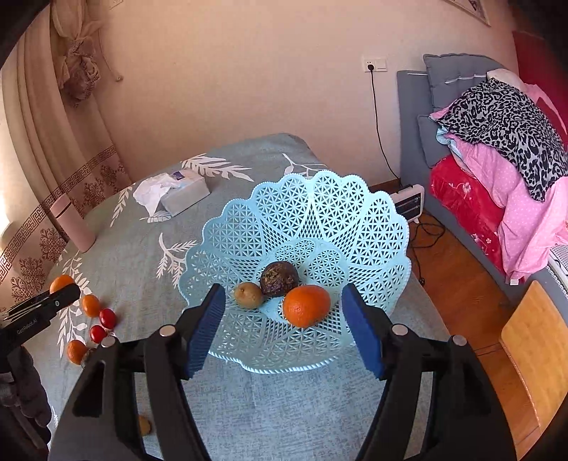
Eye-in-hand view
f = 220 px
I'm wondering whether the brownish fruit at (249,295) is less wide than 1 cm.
no
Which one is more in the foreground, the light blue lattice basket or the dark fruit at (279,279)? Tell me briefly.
The dark fruit, by the look of it.
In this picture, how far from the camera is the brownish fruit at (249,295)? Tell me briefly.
It's roughly 20.1 cm from the lens.
